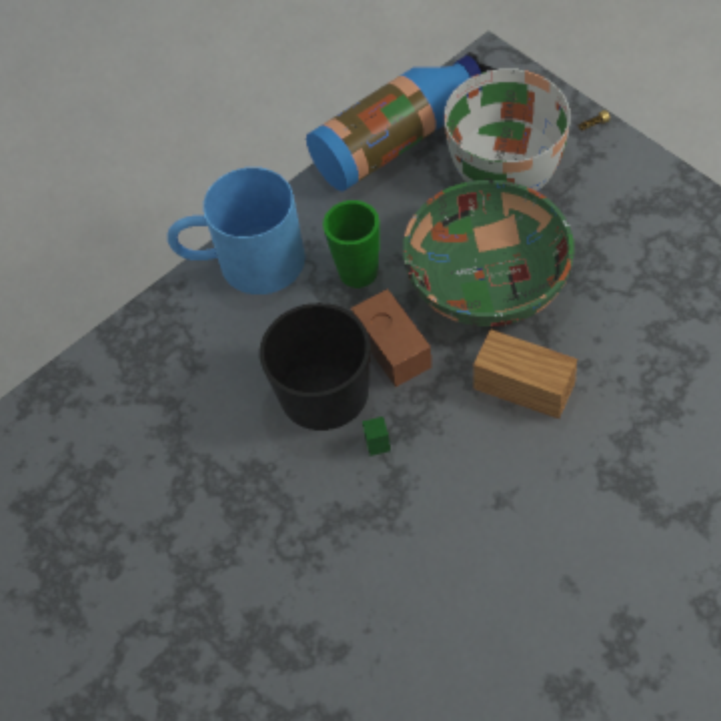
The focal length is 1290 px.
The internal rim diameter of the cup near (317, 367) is 3.5 inches.
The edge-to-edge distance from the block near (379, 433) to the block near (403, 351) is 1.9 inches.
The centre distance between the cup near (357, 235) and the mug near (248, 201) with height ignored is 3.7 inches.
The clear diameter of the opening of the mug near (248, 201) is 3.1 inches.
